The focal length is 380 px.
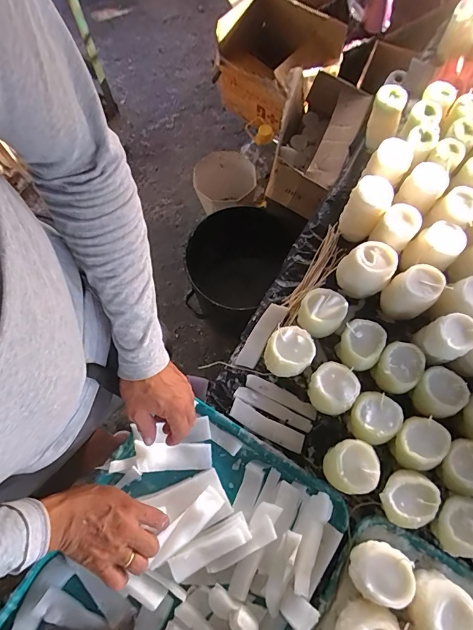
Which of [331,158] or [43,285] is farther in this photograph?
[331,158]

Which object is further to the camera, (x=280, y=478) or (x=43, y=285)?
(x=280, y=478)

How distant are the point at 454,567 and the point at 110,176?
26.38 inches

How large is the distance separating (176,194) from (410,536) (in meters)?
1.36

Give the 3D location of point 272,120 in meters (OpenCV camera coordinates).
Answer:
(0.122, -0.652, 1.295)

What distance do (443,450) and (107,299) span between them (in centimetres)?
49.7

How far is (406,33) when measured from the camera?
176.1 centimetres

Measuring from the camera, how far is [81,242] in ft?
1.35

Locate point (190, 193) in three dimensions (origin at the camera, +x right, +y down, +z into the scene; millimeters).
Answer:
(-175, -470, 1492)

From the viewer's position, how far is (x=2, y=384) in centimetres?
26.7

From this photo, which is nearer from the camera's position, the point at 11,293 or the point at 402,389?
the point at 11,293

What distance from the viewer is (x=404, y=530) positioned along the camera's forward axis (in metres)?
0.52

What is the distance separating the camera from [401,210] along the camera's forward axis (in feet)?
1.93

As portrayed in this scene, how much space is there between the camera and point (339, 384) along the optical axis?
54.7 centimetres

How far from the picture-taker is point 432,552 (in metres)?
0.52

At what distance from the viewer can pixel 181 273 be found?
4.606 feet

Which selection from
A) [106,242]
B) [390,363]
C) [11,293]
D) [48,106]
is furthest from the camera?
[390,363]

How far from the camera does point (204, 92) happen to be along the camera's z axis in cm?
162.2

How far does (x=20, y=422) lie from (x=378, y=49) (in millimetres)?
1635

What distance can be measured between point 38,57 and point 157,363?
1.011 feet

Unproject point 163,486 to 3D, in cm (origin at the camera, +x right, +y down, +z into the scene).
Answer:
(-10.9, 25.9, 55.5)

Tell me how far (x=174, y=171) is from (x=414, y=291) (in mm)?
1222

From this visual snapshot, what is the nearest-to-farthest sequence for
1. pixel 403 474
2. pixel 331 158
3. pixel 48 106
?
pixel 48 106, pixel 403 474, pixel 331 158
